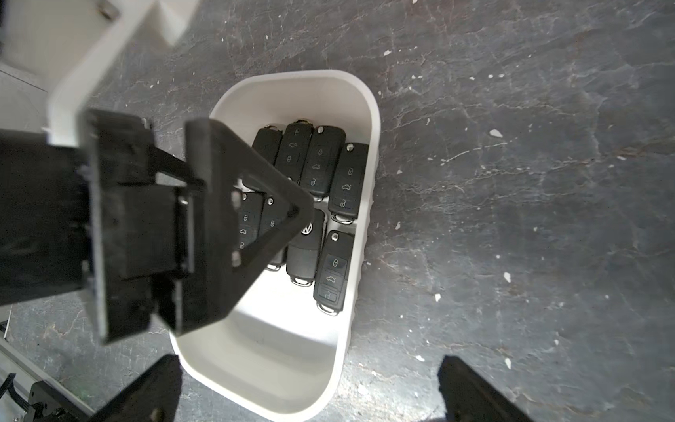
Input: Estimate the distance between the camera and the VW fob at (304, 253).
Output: ~24.1 centimetres
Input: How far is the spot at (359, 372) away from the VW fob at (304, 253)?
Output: ~10.6 centimetres
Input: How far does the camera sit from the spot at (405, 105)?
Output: ~25.2 centimetres
